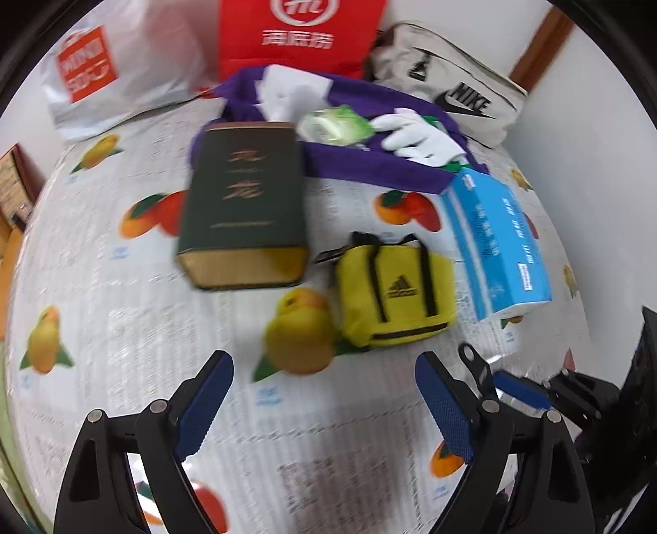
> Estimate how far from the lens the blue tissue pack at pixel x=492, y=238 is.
7.6 in
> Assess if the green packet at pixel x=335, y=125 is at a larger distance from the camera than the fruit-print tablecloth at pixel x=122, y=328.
yes
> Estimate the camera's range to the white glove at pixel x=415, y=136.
10.2 in
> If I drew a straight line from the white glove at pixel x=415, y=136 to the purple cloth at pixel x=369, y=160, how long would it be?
4.1 in
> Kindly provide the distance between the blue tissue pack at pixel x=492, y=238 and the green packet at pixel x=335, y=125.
7.5 in
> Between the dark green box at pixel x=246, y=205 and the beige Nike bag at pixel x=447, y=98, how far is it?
16.5 in
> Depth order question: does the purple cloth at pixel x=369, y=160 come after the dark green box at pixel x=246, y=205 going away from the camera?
yes
